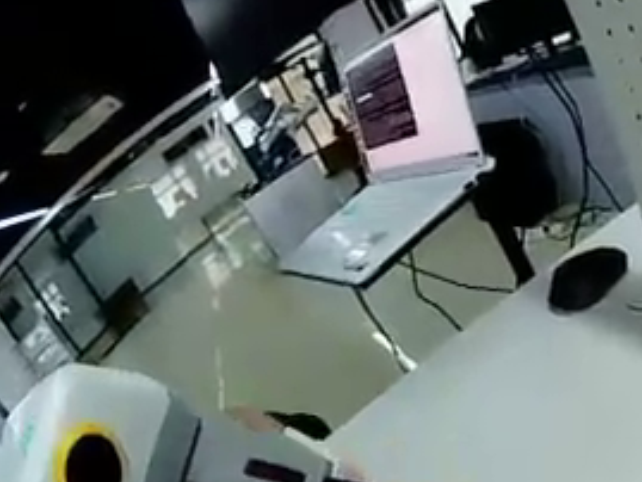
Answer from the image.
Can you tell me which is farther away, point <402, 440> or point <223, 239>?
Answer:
Point <223, 239>
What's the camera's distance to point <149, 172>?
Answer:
20.3 feet
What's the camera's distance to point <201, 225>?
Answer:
20.8 feet
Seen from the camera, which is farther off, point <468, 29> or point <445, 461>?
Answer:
Point <468, 29>
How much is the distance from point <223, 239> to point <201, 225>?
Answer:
1.5 feet
